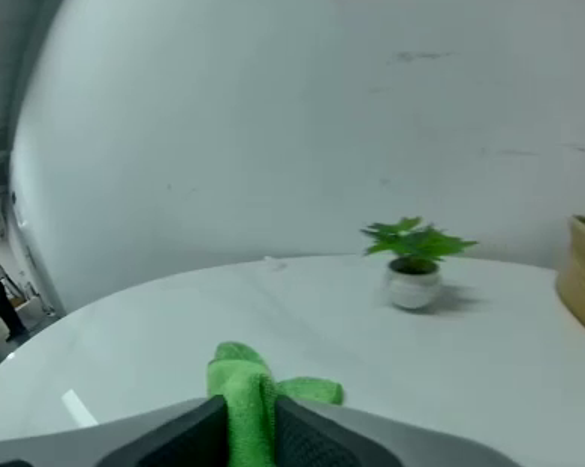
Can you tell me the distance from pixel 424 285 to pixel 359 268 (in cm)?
14.5

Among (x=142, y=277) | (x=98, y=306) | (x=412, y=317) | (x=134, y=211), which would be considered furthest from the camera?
(x=142, y=277)

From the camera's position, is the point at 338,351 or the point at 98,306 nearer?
the point at 338,351

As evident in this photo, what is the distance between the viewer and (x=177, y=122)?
502 millimetres

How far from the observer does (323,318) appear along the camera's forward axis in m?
0.24

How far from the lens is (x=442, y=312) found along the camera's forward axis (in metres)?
0.22

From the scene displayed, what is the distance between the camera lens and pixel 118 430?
0.137 feet

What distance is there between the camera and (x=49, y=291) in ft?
6.47

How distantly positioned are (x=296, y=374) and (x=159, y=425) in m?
0.14

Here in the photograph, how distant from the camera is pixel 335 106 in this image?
0.38 metres

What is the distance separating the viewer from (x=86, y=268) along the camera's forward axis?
1002mm

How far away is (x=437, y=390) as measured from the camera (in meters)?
0.13

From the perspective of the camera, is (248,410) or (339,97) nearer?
(248,410)

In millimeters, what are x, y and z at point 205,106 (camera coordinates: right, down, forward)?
(-177, -288, 463)

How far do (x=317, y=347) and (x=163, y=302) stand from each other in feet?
0.96

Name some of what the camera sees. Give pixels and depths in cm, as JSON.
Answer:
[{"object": "small potted plant", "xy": [415, 262], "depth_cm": 23.1}, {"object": "bright green cloth", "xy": [243, 428], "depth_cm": 7.6}]

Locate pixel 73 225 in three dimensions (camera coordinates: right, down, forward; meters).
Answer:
(-1.194, -0.113, 0.925)

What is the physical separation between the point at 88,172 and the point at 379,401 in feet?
3.78
